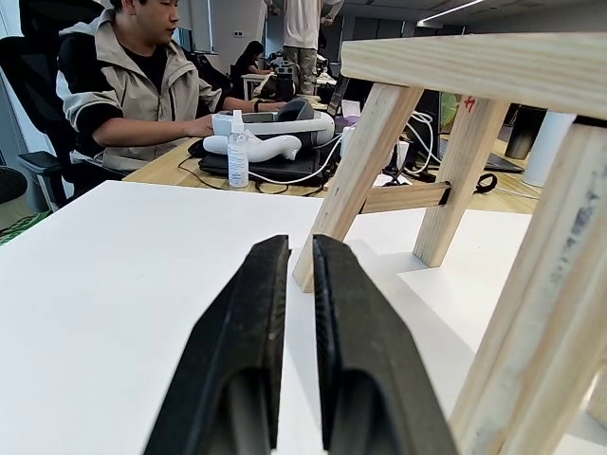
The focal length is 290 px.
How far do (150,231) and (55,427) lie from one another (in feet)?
0.81

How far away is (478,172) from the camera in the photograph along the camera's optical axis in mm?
307

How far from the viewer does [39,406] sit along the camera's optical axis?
0.620 feet

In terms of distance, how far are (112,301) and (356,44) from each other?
314mm

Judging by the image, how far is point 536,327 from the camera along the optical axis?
121mm

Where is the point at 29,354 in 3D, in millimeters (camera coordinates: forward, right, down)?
(222, -212, 93)

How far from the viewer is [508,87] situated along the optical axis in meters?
0.13

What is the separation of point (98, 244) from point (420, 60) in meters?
0.39

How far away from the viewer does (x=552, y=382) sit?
0.389ft

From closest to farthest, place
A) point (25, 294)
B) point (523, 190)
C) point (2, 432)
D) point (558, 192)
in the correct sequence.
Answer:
point (558, 192) < point (2, 432) < point (25, 294) < point (523, 190)

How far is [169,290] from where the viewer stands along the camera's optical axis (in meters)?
0.29

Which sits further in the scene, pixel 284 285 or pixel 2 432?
pixel 2 432

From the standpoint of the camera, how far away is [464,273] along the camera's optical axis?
0.35 m

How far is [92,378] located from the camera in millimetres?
209

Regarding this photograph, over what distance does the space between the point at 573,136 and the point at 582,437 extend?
216 millimetres

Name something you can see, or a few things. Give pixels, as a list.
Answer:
- bright strip light (454, 10)

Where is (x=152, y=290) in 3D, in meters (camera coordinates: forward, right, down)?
(0.291, -0.151, 0.056)

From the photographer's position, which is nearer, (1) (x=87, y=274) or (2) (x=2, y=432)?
(2) (x=2, y=432)
